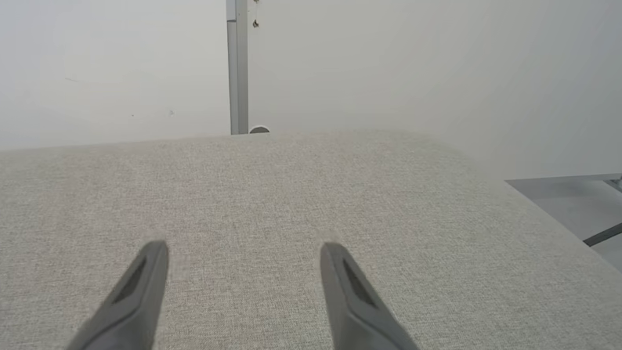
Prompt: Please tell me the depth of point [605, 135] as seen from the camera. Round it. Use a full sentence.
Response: The distance between the lens and point [605, 135] is 101 cm.

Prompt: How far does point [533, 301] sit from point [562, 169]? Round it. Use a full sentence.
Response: Between point [562, 169] and point [533, 301], the distance is 91 cm.

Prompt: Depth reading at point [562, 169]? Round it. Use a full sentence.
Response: Point [562, 169] has a depth from the camera of 104 cm.

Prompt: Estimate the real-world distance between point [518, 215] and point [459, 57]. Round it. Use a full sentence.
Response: From point [518, 215] to point [459, 57] it is 51 cm.

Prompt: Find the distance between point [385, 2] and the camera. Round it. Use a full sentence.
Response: The estimated depth of point [385, 2] from the camera is 69 cm.

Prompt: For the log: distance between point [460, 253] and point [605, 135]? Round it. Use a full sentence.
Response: The direct distance between point [460, 253] and point [605, 135] works out to 93 cm.

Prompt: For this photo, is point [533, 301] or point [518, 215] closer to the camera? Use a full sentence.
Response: Between point [533, 301] and point [518, 215], the one that comes first in depth is point [533, 301].

